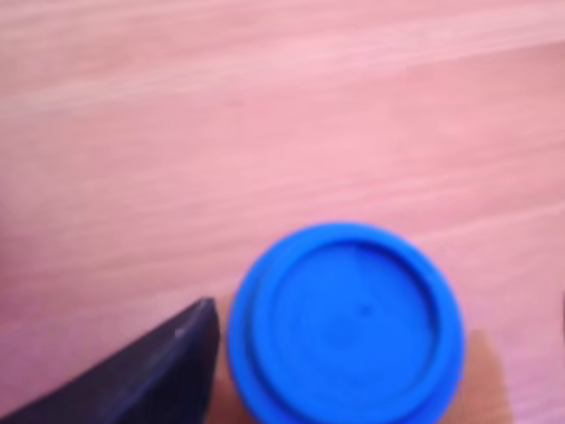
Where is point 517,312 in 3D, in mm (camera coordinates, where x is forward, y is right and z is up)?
(156, 51, -22)

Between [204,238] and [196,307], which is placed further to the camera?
[204,238]

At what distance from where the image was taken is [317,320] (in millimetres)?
110

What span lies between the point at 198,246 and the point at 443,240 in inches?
2.13

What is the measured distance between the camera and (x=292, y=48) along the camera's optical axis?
181mm

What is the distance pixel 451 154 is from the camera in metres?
0.17

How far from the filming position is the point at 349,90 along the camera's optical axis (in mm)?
177

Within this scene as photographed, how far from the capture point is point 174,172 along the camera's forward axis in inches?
6.41

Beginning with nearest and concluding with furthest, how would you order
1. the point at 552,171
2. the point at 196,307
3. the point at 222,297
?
the point at 196,307, the point at 222,297, the point at 552,171

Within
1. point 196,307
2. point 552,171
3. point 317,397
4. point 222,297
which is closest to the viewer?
point 317,397

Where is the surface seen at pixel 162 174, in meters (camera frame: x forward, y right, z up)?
(0.163, -0.026, 0.008)

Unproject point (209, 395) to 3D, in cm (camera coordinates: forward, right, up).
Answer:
(12.5, -1.2, -3.0)

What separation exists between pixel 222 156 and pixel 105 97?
0.03 metres

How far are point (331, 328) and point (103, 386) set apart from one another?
3.2 centimetres

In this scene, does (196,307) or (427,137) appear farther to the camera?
(427,137)

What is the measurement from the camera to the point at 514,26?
7.57 inches

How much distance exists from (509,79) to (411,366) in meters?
0.10

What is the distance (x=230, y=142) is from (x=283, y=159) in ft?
0.04

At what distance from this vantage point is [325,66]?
0.590 ft

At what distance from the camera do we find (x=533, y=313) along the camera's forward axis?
0.16 meters

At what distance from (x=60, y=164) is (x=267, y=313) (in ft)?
0.24

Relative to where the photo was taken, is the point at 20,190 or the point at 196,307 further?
the point at 20,190

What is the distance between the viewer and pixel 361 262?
11.4 centimetres
